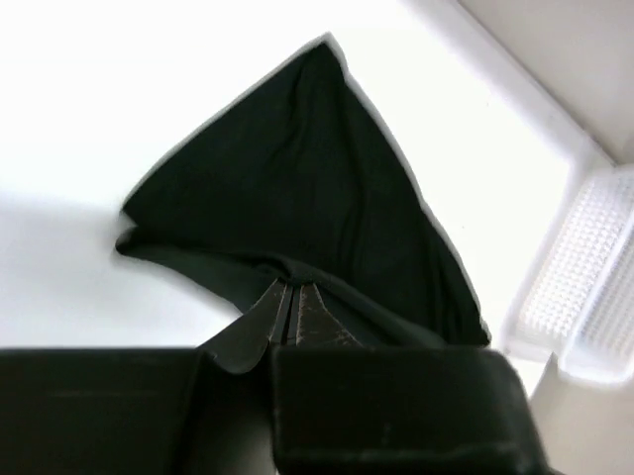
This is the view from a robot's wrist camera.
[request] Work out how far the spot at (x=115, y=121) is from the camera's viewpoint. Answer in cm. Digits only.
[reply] 31.5
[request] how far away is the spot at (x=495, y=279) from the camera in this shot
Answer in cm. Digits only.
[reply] 60.1
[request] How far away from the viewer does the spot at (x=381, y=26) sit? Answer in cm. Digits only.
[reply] 40.0
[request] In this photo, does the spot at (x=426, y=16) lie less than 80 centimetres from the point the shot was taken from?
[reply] yes
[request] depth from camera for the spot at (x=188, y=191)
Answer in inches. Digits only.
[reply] 14.0
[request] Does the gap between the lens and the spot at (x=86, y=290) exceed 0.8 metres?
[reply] no
